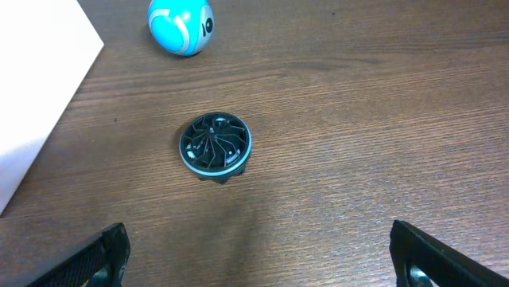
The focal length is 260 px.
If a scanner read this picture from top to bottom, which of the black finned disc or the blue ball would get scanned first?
The blue ball

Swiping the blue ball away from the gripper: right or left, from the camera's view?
Left

